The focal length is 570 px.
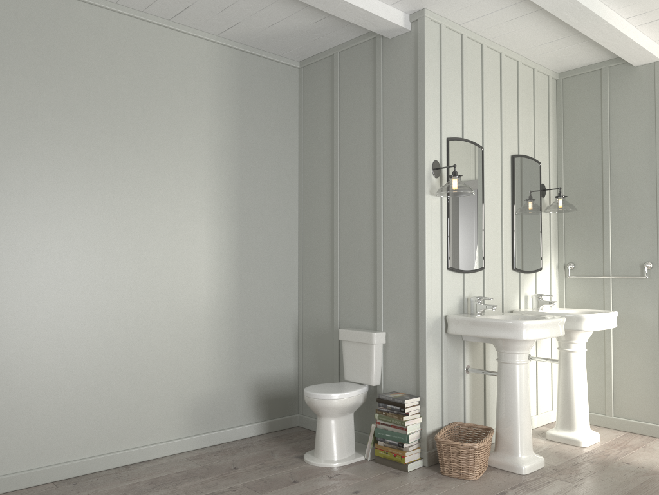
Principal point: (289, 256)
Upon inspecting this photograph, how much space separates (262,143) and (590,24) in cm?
223

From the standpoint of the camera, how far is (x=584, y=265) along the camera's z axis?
4447 millimetres

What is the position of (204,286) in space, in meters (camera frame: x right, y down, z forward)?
(-0.57, 0.20, 3.81)

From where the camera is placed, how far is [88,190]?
10.9ft

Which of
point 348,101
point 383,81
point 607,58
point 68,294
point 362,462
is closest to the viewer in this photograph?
point 68,294

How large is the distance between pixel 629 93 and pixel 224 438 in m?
3.86

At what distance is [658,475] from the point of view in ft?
10.8

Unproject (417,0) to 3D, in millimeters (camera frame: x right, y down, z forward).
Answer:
(765, -1521, 3383)

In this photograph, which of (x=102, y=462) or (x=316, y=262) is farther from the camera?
(x=316, y=262)

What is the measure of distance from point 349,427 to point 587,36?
2.93 metres

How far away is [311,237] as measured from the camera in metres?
4.25

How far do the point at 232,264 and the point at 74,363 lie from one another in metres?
1.23

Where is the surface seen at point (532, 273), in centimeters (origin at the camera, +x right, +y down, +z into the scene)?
(184, 13, 431)

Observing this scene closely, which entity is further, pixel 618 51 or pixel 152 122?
pixel 618 51

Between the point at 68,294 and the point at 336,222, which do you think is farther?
the point at 336,222

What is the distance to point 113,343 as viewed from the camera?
134 inches

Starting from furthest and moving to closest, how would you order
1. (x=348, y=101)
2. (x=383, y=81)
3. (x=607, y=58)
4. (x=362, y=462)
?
(x=607, y=58), (x=348, y=101), (x=383, y=81), (x=362, y=462)

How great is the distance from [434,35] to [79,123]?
2223 millimetres

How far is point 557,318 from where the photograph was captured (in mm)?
3352

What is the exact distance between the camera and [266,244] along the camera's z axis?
4.16m

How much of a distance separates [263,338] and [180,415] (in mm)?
809

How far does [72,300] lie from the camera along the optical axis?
3.24m

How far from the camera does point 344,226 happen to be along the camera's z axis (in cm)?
399
